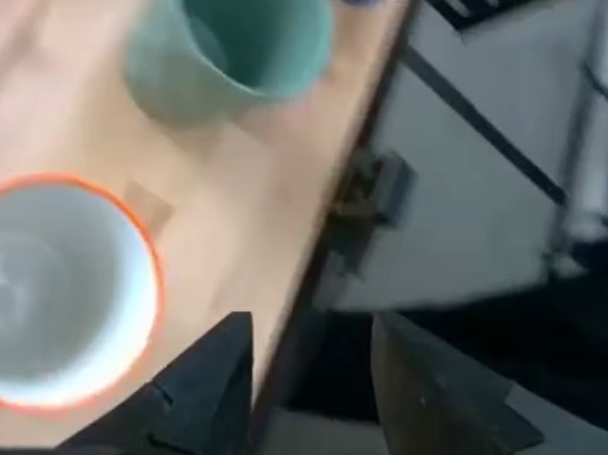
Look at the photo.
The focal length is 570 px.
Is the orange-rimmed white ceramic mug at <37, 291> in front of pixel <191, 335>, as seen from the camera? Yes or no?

Yes

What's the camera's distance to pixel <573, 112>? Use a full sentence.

In this image, the depth of pixel <573, 112> is roughly 2321 millimeters.

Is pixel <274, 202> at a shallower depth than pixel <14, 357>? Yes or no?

No

